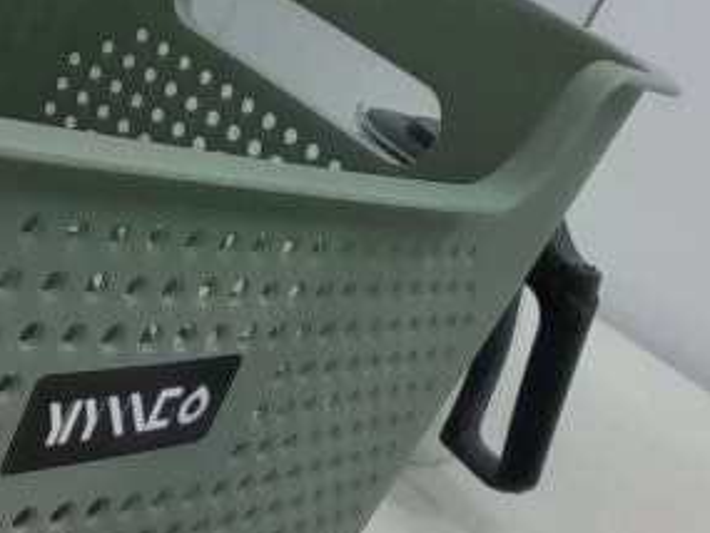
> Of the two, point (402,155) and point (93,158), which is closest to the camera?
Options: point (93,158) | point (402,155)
point (93,158)
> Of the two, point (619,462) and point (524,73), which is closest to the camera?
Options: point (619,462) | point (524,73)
point (524,73)
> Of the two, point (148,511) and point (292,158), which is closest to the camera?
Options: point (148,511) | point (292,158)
point (148,511)
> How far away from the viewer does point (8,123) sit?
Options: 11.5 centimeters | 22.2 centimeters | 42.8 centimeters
22.2 centimeters
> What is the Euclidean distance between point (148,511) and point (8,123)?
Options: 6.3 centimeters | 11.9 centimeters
11.9 centimeters
